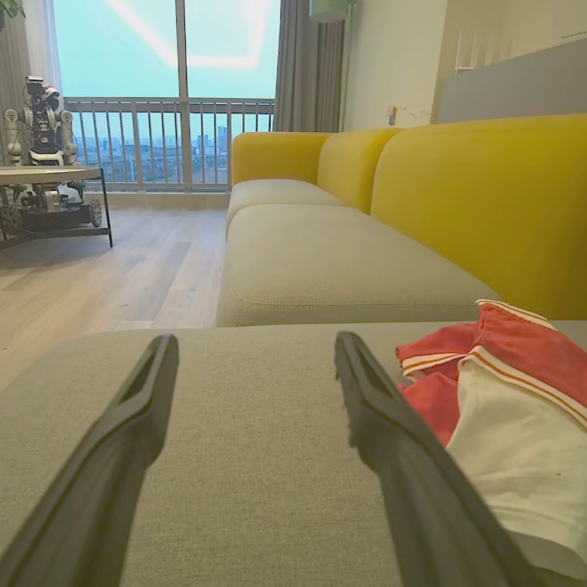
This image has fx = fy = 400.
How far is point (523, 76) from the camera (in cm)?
123.6
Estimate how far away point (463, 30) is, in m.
1.701
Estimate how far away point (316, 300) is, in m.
0.757
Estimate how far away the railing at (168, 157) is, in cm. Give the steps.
Physical size ≈ 86.6 cm
Endpoints: (168, 190), (169, 98)
Size in the image = √((169 - 168)² + (190 - 98)²) = 92 px
Depth = focal length · physical size / size in the image = 400 · 86.6 / 92 = 376.5 cm
